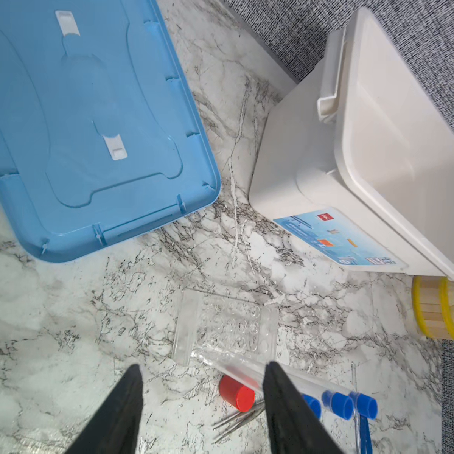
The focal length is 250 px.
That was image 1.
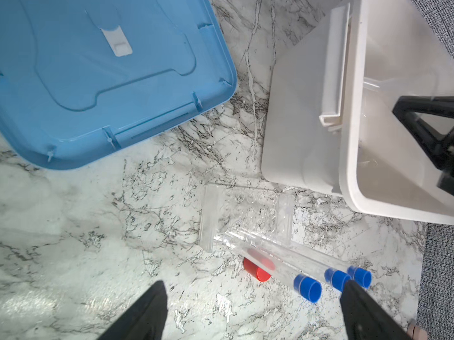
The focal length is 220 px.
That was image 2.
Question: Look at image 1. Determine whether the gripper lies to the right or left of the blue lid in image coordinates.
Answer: right

